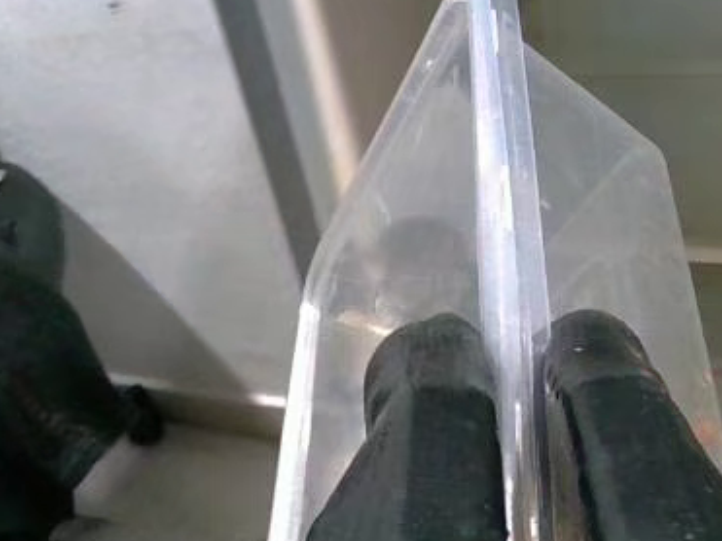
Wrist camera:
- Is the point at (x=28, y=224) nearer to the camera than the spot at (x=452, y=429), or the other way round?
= spot at (x=452, y=429)
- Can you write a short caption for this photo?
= A gripper's view of a clear plastic object with a pale panel behind it.
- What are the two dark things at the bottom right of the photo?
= They look like two black gripper fingers with rounded tips.
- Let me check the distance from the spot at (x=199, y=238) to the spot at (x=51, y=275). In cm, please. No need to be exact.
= 18
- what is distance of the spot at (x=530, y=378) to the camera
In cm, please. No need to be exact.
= 9
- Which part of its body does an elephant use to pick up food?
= An elephant picks up food with its trunk.
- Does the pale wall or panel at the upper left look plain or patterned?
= Mostly plain
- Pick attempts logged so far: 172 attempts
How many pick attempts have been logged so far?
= 172 pick attempts have been logged so far.
